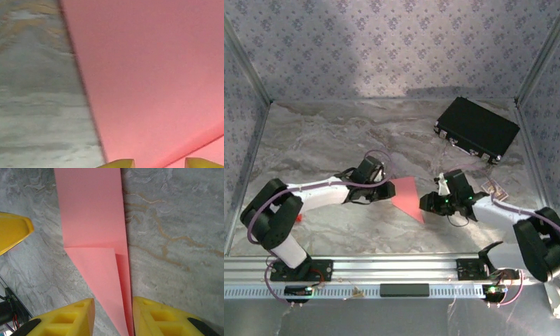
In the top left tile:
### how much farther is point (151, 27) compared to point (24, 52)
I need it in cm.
2.0 centimetres

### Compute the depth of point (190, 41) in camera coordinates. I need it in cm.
14.0 centimetres

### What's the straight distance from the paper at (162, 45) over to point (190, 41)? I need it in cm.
1.6 centimetres

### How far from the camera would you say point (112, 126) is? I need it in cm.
13.0 centimetres

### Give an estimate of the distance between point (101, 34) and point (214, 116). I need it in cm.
7.8 centimetres

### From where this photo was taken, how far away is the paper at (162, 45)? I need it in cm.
13.3 centimetres

